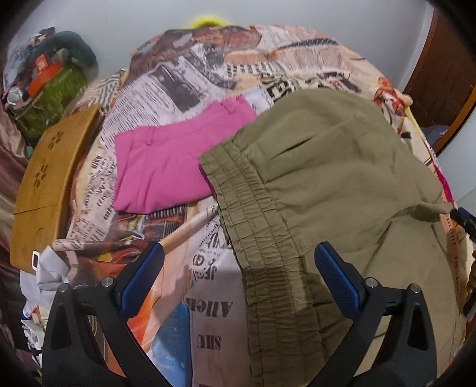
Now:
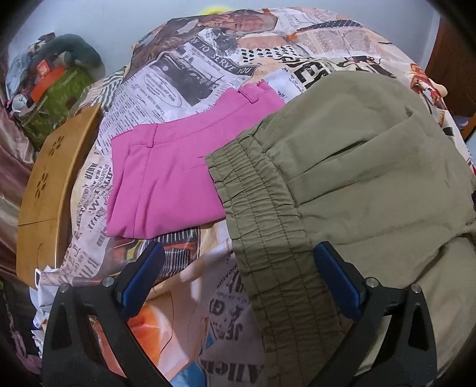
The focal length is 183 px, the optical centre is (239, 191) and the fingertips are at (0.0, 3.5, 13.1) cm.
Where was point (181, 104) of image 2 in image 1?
[174, 111]
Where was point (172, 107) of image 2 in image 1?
[166, 113]
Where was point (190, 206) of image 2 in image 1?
[182, 188]
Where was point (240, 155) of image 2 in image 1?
[224, 155]
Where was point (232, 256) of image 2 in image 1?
[212, 223]
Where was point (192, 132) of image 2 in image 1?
[183, 134]
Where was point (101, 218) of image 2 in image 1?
[107, 198]
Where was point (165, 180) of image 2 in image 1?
[162, 170]
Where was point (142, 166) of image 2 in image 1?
[143, 159]
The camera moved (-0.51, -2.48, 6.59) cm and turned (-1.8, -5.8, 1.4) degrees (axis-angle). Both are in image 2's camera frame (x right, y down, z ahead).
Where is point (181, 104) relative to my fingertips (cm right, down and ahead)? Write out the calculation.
Match in image 1: (174, 111)
Lens distortion: too large to triangulate
Estimated depth ≈ 27.4 cm
Right of the camera ≈ -9.8 cm
Down from the camera ≈ -14.7 cm
From the fingertips = (right, down, depth) − fingertips = (-9.8, -14.7, 27.4) − (0.0, 3.5, 13.1) = (-9.8, -18.2, 14.3) cm
If I closed now, would that point be between the fingertips? no
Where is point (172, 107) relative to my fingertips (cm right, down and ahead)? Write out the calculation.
Match in image 1: (166, 113)
Lens distortion: too large to triangulate
Estimated depth ≈ 27.0 cm
Right of the camera ≈ -11.2 cm
Down from the camera ≈ -14.3 cm
From the fingertips = (right, down, depth) − fingertips = (-11.2, -14.3, 27.0) − (0.0, 3.5, 13.1) = (-11.2, -17.8, 13.9) cm
If I closed now, would that point be between the fingertips? no
